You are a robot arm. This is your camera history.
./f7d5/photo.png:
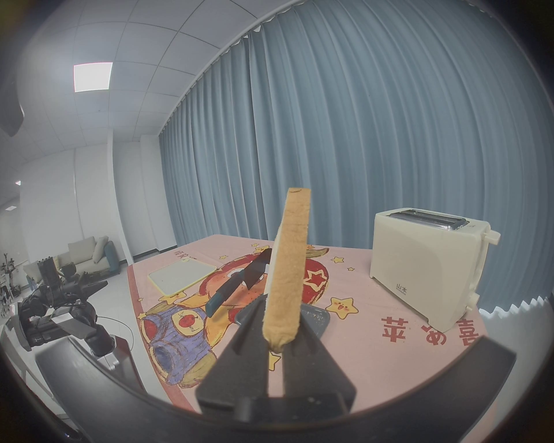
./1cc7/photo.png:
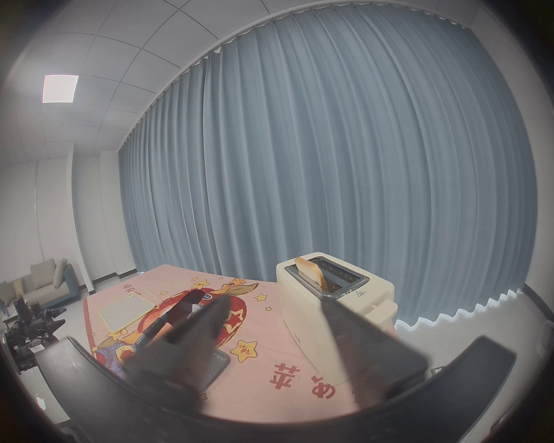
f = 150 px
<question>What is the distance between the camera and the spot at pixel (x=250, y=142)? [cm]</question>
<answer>Roughly 103 cm.</answer>
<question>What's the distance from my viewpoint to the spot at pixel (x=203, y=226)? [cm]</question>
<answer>That's 132 cm.</answer>
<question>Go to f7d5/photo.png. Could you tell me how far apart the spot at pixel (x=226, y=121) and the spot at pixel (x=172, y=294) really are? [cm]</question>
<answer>That's roughly 168 cm.</answer>
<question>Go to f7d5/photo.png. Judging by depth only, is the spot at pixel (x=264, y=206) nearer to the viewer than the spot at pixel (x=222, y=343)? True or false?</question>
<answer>false</answer>
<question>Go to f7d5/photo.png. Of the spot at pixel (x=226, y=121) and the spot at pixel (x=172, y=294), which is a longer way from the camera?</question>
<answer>The spot at pixel (x=226, y=121) is more distant.</answer>
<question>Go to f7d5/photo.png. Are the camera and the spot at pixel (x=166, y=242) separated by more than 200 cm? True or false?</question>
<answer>true</answer>
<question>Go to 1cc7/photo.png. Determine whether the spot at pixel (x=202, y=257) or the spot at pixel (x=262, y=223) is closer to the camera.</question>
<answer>The spot at pixel (x=262, y=223), it seems.</answer>
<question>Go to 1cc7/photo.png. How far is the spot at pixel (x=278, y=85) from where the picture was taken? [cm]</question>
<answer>The depth is 89 cm.</answer>
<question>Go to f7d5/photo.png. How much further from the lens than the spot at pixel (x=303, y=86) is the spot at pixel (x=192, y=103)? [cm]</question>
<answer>84 cm, approximately.</answer>
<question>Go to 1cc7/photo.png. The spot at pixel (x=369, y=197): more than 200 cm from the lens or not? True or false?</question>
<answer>false</answer>
